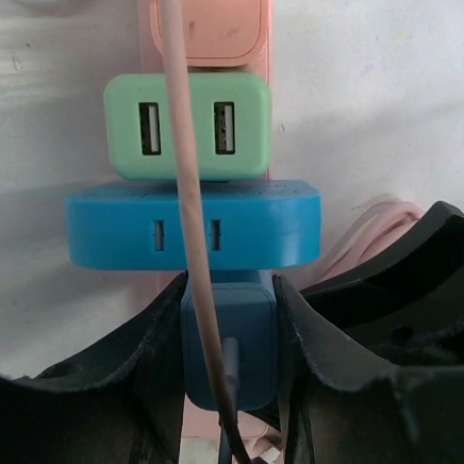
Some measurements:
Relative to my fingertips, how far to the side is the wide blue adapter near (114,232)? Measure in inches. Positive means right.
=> -1.2
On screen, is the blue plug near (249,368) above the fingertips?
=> no
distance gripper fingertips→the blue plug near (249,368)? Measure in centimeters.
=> 3.7
